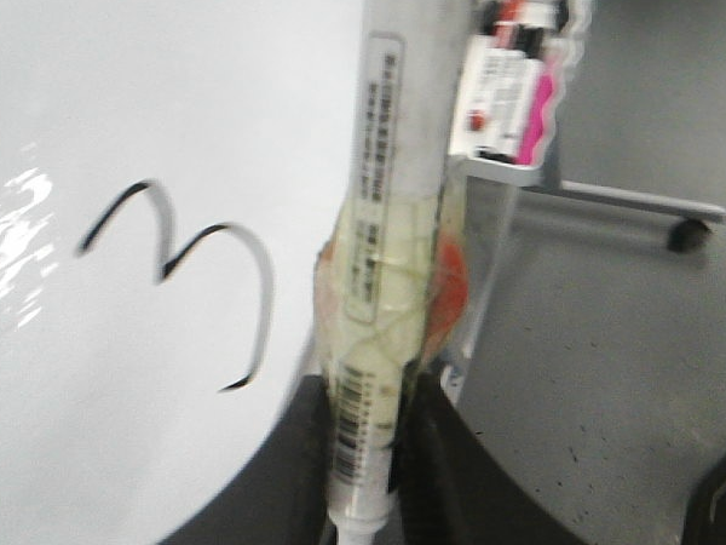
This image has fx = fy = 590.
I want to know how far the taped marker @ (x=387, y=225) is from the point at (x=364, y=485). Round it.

0.05 metres

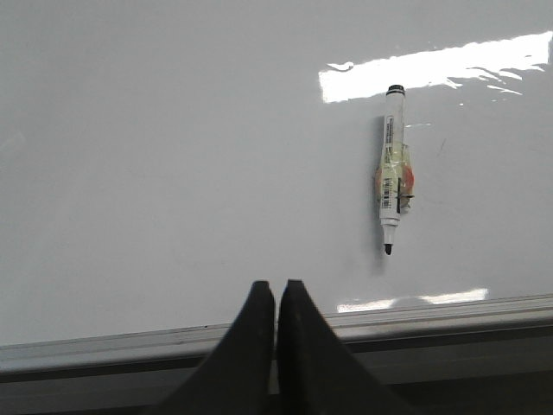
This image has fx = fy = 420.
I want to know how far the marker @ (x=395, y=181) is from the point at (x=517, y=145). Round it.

0.11 metres

